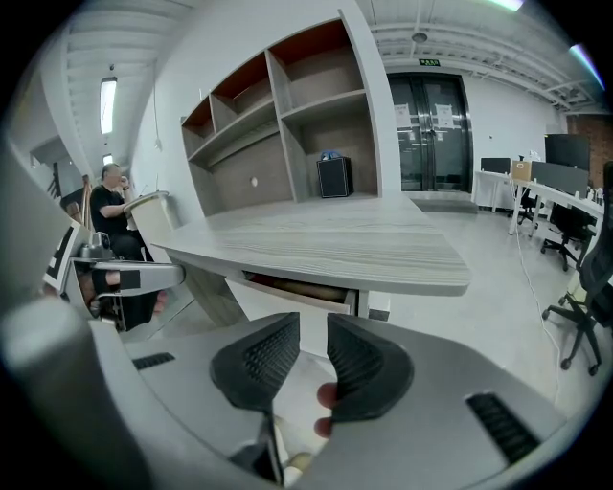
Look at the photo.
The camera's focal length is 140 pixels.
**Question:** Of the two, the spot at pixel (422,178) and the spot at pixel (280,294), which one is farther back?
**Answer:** spot at pixel (422,178)

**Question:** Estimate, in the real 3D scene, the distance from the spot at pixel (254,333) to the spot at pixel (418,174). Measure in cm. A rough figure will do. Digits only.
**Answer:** 332

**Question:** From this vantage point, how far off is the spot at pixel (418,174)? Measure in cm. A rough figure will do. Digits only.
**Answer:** 224

